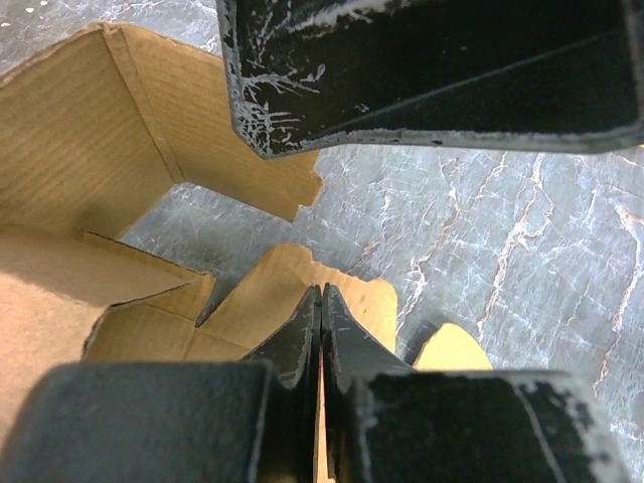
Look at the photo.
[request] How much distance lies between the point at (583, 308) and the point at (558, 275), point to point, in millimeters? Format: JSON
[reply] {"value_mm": 21}
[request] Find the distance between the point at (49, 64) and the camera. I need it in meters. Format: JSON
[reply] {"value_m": 0.085}
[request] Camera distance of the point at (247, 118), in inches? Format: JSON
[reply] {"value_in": 3.2}
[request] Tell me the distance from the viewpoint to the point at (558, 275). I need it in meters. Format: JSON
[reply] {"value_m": 0.209}
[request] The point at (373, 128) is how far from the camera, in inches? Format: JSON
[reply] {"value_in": 2.8}
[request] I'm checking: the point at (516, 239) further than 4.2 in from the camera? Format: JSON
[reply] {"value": true}
